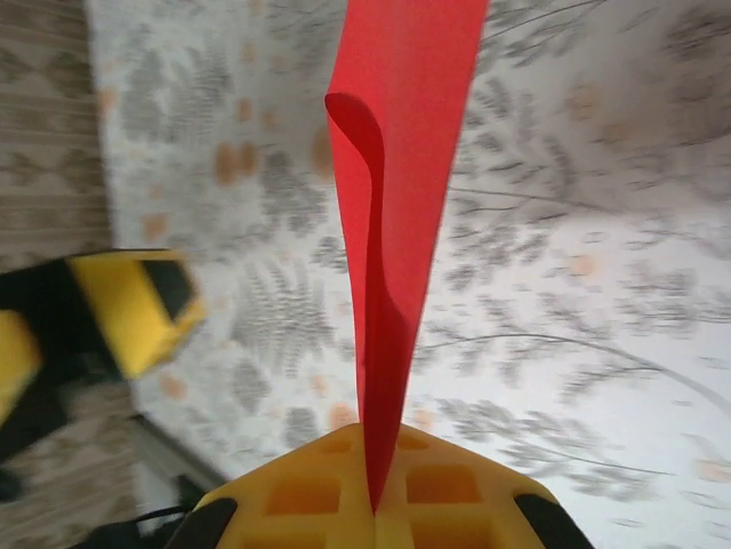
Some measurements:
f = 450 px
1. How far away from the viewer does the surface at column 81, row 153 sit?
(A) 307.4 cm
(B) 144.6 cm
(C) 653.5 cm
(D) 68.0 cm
D
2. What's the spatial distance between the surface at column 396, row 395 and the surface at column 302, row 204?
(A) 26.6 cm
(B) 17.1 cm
A
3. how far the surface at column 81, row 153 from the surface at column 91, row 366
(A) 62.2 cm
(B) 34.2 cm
A
